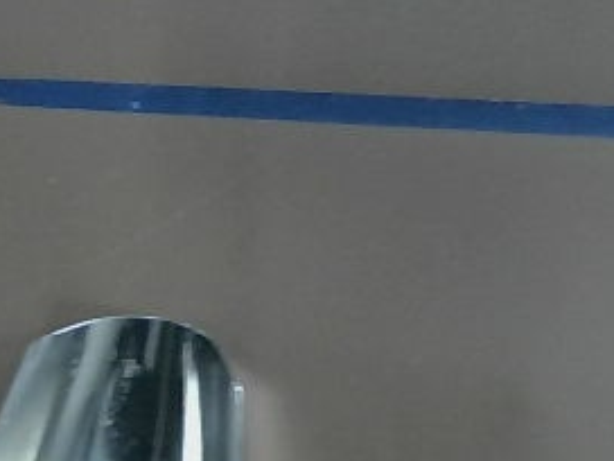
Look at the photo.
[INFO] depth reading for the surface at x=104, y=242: 35.3 cm.
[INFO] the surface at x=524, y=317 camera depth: 33.1 cm.
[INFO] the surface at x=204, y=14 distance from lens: 35.0 cm.
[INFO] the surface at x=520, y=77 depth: 33.3 cm.
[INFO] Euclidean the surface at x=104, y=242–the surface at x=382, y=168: 9.7 cm.
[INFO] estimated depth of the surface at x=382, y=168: 33.9 cm.
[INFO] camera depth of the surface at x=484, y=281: 33.4 cm.
